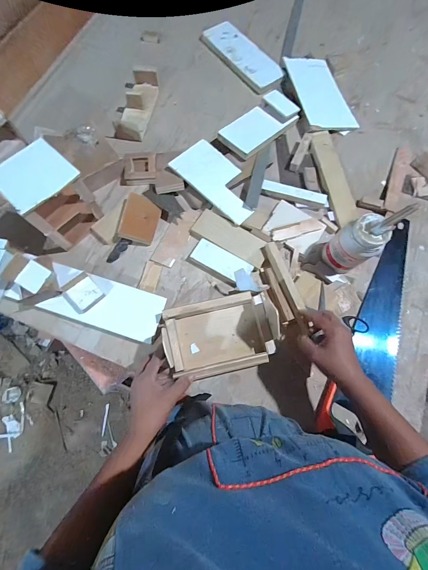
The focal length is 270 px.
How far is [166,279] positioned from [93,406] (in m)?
0.924

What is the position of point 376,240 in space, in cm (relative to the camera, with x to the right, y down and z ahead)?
(27.9, -7.6, 46.1)

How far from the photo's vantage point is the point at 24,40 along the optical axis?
1.068 metres

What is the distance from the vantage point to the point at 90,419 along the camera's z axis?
45.97 inches

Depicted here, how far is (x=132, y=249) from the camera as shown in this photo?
1.947ft

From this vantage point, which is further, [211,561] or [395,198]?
[395,198]

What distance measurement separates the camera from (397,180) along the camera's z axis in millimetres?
655

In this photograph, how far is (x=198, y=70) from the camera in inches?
30.13

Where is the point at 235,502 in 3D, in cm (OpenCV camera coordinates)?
(1.7, 17.0, 21.0)

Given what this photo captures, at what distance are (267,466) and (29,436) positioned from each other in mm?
1308

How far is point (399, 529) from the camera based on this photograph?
18.5 cm

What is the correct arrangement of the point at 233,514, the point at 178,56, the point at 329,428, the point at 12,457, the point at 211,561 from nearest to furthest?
the point at 211,561 < the point at 233,514 < the point at 329,428 < the point at 178,56 < the point at 12,457

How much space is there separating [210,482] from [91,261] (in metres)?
0.489

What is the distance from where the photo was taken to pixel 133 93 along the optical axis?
2.164 ft

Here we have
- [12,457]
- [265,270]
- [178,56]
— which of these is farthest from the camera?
[12,457]

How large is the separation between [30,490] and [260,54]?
5.766ft

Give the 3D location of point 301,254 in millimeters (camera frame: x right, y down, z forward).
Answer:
(191, -67, 583)

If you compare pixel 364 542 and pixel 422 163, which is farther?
pixel 422 163

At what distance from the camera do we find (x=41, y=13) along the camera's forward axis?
3.526ft

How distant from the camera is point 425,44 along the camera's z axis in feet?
2.726

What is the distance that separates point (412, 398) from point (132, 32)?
1.179 m

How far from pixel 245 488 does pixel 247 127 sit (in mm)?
708

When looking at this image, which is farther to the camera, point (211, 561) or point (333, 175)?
point (333, 175)
